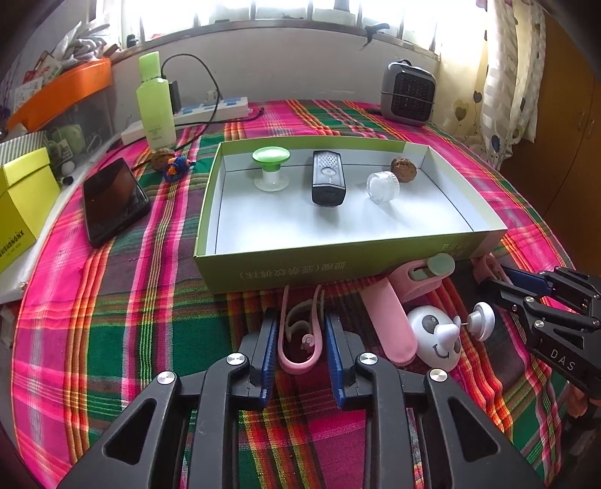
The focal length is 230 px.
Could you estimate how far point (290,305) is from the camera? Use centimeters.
13.5
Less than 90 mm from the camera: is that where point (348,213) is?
No
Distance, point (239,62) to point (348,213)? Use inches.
20.5
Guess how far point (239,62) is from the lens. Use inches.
15.8
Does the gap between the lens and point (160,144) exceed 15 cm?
Yes
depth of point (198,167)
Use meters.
0.230
